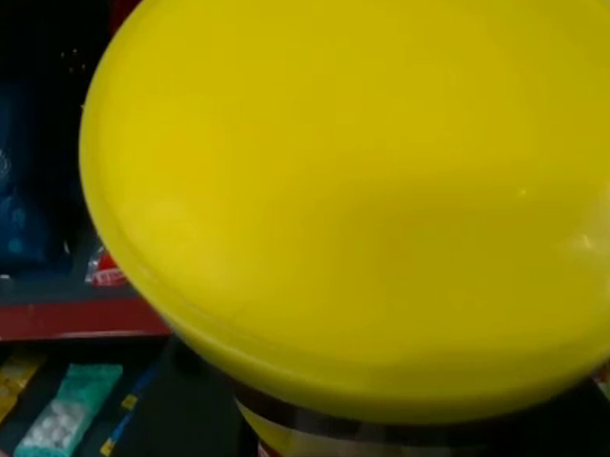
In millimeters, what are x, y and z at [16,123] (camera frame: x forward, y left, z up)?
(621, 348, 127)

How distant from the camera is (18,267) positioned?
60.7 centimetres

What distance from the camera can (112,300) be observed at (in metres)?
0.513

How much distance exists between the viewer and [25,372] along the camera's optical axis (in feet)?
3.391

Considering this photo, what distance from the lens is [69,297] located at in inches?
21.35

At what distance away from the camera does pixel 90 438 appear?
2.836 ft

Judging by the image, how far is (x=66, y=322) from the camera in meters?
0.538

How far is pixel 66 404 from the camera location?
920mm

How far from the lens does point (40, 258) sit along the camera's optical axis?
0.595 meters

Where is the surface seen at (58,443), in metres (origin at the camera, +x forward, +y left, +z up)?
(0.862, 0.419, -0.368)

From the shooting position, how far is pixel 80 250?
0.607 meters
